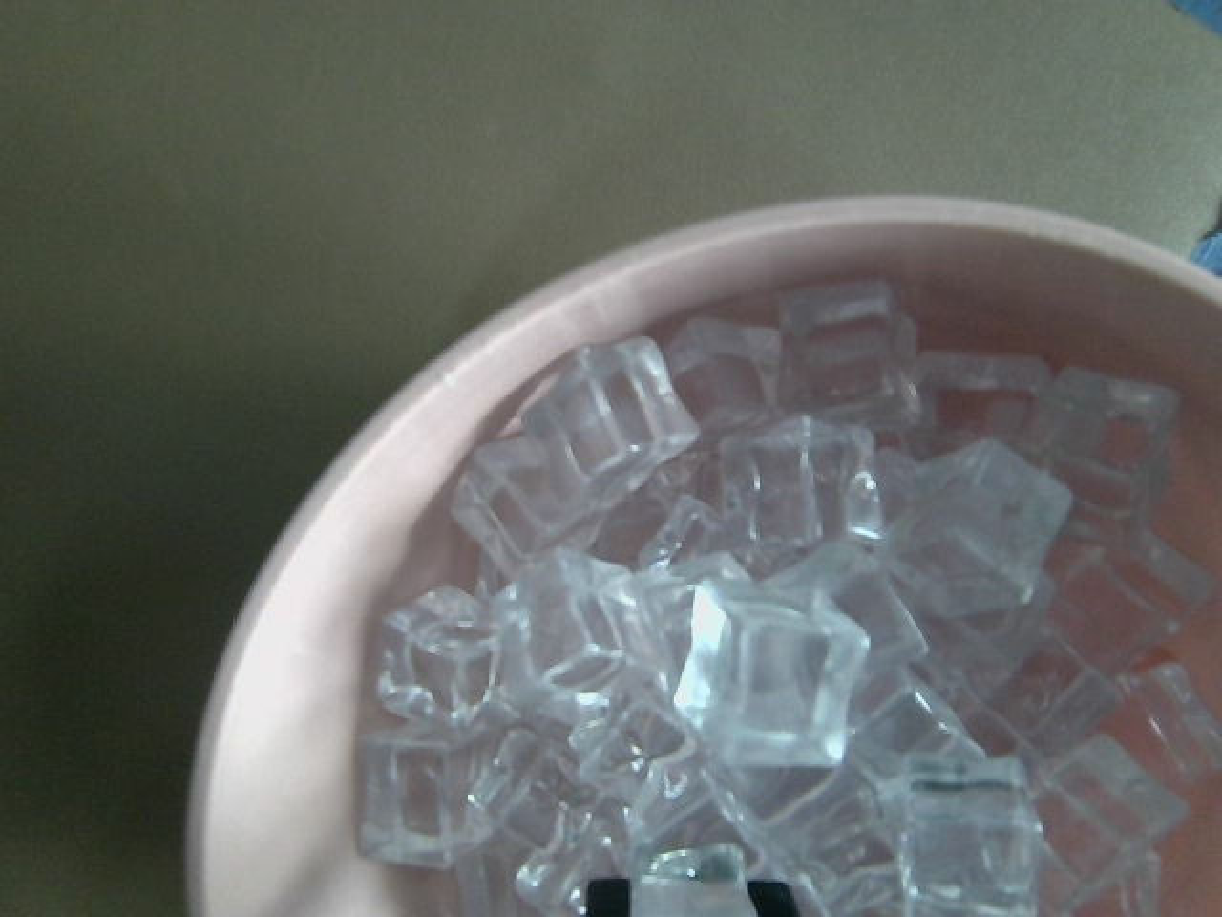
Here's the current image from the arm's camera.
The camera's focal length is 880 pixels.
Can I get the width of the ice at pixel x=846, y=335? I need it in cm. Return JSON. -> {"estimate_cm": 2.4}
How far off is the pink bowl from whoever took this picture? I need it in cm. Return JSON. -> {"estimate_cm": 13.7}
